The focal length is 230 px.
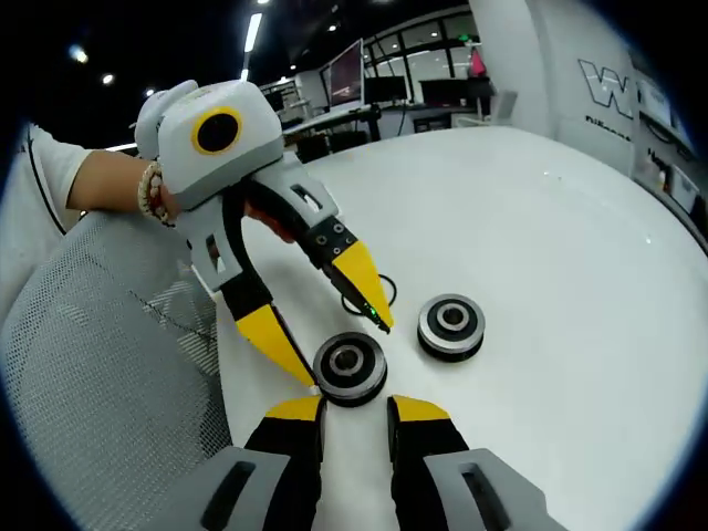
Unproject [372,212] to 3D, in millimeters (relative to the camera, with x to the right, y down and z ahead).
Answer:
(18, -86, 282)

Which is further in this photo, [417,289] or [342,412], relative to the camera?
[417,289]

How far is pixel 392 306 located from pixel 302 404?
10.1 centimetres

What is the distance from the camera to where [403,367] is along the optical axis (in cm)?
13.7

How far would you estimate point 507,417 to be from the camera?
9.8cm

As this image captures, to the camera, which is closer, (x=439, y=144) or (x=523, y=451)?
(x=523, y=451)

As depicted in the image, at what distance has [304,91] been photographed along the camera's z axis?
11.844ft

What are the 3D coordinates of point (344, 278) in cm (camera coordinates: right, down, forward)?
(-0.7, -0.2, 12.4)

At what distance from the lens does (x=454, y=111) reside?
1613 millimetres

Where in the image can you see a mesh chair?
(90, 376)

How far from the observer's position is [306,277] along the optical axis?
0.217 metres

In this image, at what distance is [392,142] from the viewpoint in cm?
57.4

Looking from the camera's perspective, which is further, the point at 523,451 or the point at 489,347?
the point at 489,347

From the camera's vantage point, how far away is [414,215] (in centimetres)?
26.2

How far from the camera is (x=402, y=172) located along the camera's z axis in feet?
1.226

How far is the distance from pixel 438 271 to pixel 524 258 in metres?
0.091

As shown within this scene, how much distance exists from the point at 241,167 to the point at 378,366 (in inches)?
5.43

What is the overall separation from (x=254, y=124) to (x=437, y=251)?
0.180 m
